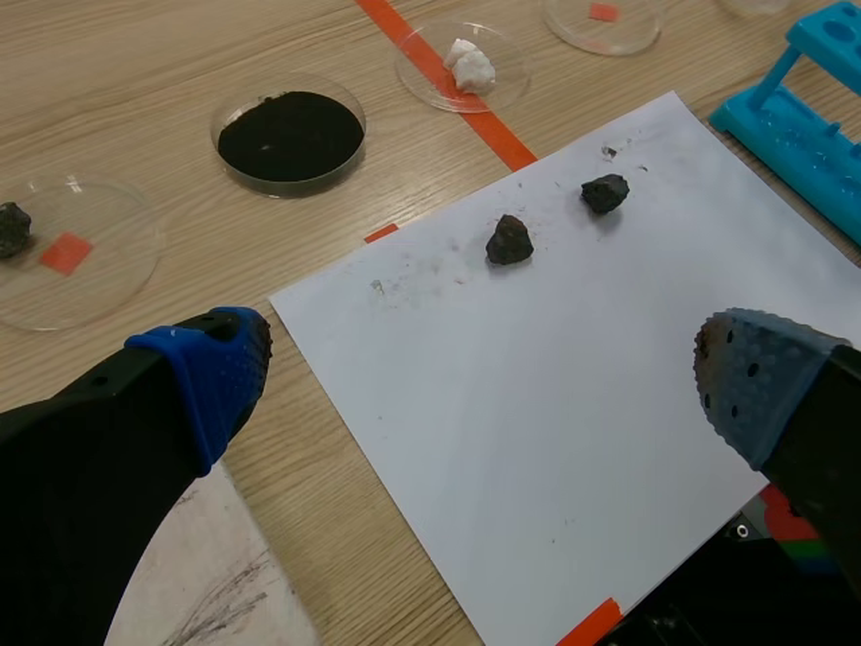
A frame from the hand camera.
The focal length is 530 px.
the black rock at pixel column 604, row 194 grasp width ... 2.5 centimetres
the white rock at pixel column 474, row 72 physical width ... 2.6 centimetres
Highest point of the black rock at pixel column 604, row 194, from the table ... 1.6 centimetres
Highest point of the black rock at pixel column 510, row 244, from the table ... 1.7 centimetres
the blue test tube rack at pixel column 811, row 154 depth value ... 33.1 centimetres
